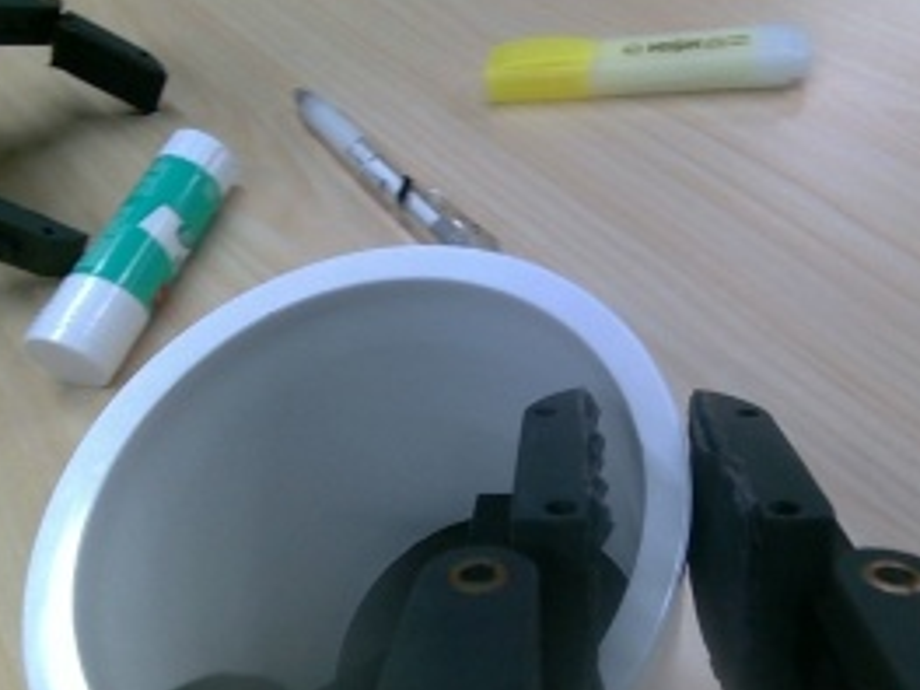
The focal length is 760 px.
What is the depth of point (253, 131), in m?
0.307
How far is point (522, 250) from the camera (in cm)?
25.0
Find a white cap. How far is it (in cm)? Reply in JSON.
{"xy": [92, 320], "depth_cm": 22.8}
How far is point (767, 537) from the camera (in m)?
0.074
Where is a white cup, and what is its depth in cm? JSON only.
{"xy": [302, 439], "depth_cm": 13.4}
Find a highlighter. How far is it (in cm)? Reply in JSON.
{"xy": [736, 57], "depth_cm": 27.1}
